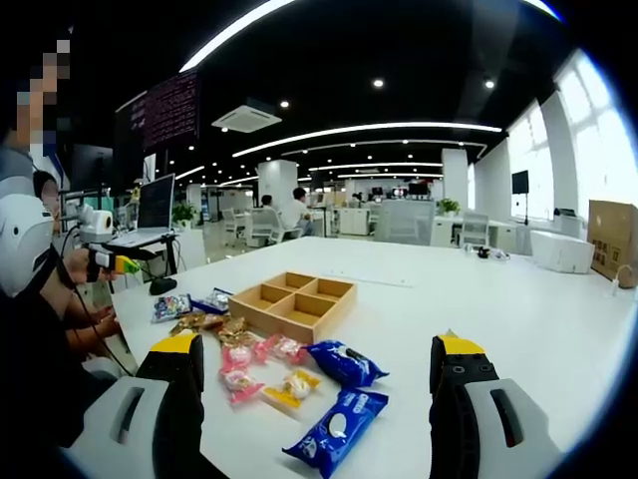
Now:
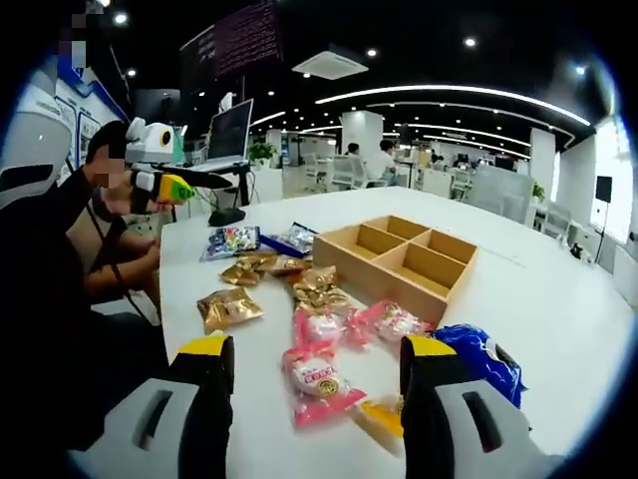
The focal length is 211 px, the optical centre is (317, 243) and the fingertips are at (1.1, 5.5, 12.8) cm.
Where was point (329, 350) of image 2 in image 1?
[243, 365]
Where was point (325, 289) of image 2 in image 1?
[239, 333]
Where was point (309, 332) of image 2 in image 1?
[231, 358]
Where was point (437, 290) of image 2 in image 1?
[309, 323]
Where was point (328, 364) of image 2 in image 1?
[243, 372]
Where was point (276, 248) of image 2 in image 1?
[204, 310]
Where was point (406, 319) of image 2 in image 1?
[289, 343]
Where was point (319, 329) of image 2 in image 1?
[236, 355]
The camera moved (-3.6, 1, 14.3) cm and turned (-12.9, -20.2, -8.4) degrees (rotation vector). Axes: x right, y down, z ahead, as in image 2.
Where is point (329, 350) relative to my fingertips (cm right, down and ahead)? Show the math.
Same point in image 1: (243, 365)
Lens distortion: too large to triangulate
Estimated depth ≈ 16.1 cm
Right of the camera ≈ 1.0 cm
Down from the camera ≈ 9.0 cm
From the fingertips = (right, down, depth) − fingertips = (1.0, 9.0, 16.1) − (1.1, 5.5, 12.8) = (-0.1, 3.5, 3.3) cm
Is that point where the fingertips would close? no
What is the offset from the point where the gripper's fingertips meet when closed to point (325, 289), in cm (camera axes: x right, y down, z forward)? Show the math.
Same point in image 1: (239, 333)
Lens distortion: too large to triangulate
Estimated depth ≈ 24.6 cm
Right of the camera ≈ 1.0 cm
Down from the camera ≈ 5.5 cm
From the fingertips = (right, down, depth) − fingertips = (1.0, 5.5, 24.6) − (1.1, 5.5, 12.8) = (-0.1, 0.0, 11.8) cm
Is that point where the fingertips would close? no
